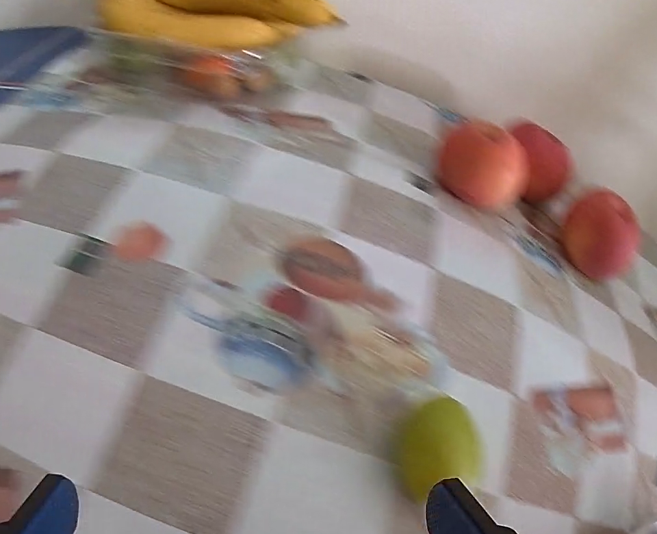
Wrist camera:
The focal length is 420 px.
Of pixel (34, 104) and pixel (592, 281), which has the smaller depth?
Pixel (34, 104)
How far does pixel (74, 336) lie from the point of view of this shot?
~17.9 cm
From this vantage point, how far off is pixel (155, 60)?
~31.6 cm
